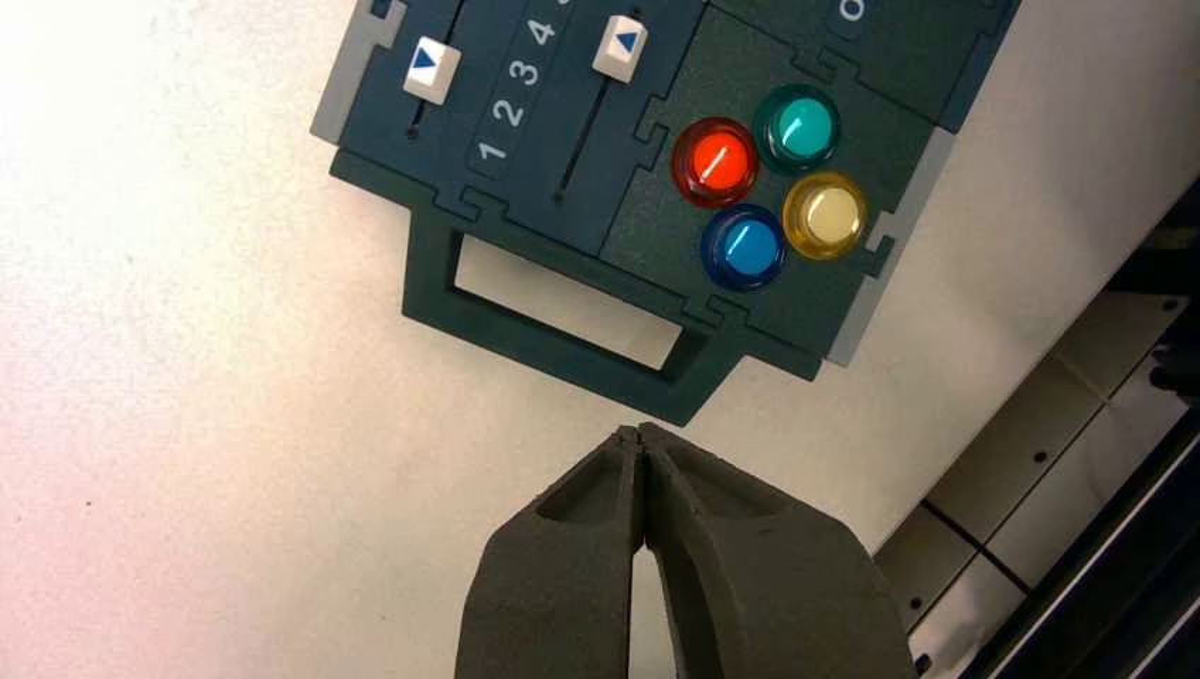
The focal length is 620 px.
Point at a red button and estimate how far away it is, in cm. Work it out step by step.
Location: (713, 159)
Opposite edges: (715, 118), (715, 208)
Size in the image = 208 - 118 = 90 px
Physical size: about 3.3 cm
Distance from the camera = focal length * physical size / size in the image = 620 * 3.3 / 90 = 22.7 cm
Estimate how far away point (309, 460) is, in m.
0.32
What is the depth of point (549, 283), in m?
0.32
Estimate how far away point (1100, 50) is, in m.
0.33
